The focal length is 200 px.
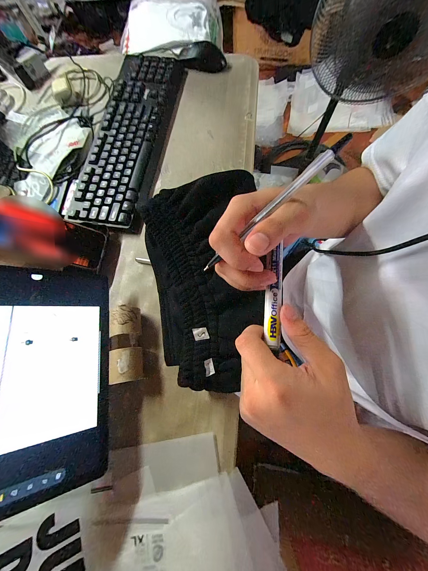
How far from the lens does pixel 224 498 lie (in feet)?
0.804

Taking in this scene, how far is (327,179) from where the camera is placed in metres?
1.160

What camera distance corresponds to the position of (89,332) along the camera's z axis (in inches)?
10.86

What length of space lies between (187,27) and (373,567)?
151.0 centimetres

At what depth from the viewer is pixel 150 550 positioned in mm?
232

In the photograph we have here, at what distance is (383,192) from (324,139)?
1.460 m

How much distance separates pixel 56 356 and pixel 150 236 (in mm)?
203

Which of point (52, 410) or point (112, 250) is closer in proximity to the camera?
point (52, 410)

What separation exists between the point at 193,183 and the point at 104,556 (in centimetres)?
49.5

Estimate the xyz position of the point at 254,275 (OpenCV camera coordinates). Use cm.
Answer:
(3.3, -0.8, 16.3)

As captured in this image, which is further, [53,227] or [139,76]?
[139,76]

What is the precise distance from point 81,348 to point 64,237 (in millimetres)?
189

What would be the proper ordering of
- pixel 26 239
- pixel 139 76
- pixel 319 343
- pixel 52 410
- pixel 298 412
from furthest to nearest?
pixel 139 76
pixel 26 239
pixel 52 410
pixel 319 343
pixel 298 412

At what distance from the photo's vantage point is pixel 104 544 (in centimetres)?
23.5

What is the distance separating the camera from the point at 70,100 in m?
0.480

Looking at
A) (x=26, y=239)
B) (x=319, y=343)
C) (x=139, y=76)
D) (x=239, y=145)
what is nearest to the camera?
(x=319, y=343)

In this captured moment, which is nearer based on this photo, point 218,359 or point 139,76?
point 218,359

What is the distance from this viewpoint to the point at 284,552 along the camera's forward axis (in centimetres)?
47.0

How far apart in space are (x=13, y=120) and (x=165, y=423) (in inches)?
29.21

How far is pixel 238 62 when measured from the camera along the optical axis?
1.634ft

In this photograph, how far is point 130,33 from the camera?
704 millimetres

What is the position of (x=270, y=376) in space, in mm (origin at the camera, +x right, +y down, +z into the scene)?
(39, 64, 142)

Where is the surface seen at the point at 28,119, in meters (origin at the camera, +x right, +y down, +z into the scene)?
(-0.435, -0.388, 0.475)
